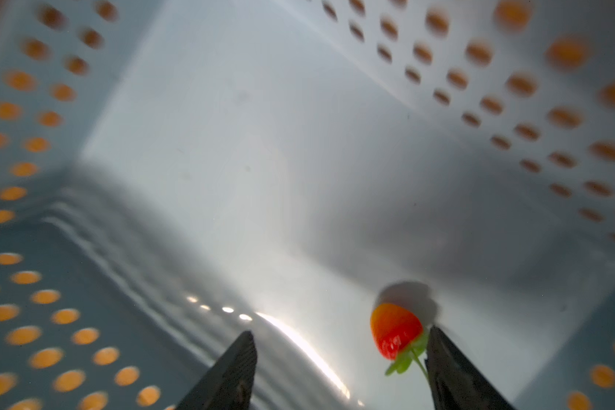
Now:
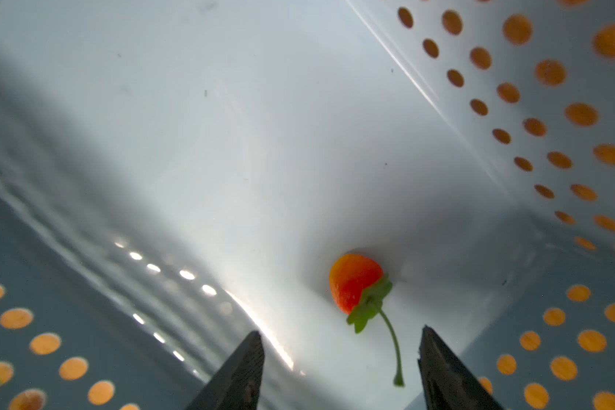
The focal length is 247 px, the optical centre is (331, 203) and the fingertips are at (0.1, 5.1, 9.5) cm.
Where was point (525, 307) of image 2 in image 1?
[593, 335]
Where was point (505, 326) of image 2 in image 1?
[571, 358]
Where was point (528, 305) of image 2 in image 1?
[595, 333]
